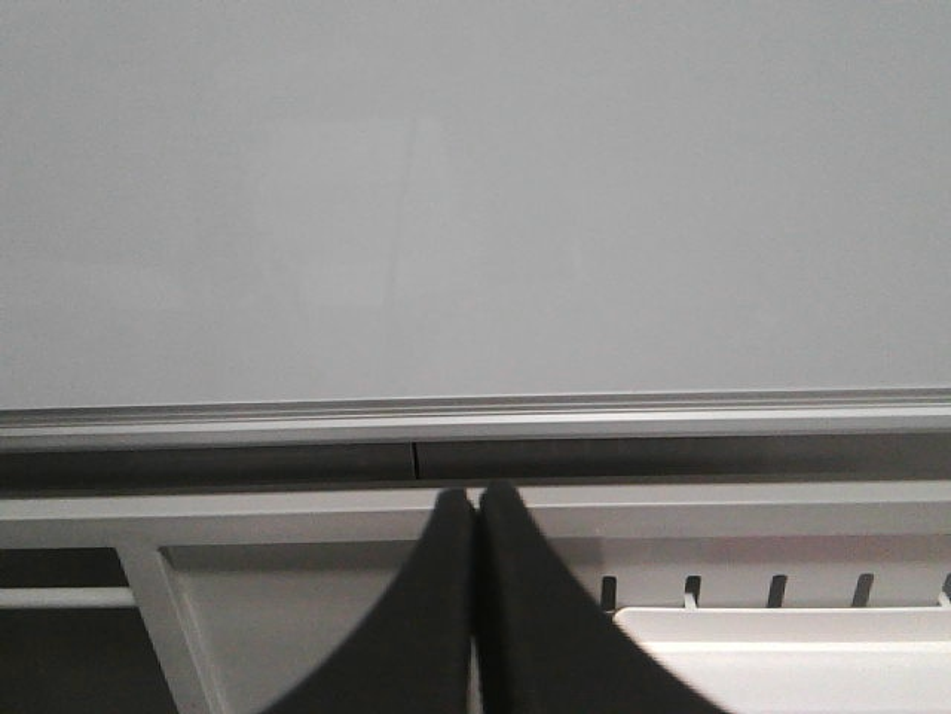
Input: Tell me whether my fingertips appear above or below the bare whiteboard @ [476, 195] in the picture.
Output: In the picture, the fingertips are below the bare whiteboard @ [476, 195].
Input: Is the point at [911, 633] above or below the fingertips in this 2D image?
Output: In the 2D image, the point at [911, 633] is below the fingertips.
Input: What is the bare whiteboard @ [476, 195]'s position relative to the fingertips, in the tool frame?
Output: To touch the bare whiteboard @ [476, 195], the robot must shift its gripper 0.0 inches left, 1.1 inches up and 6.7 inches forward.
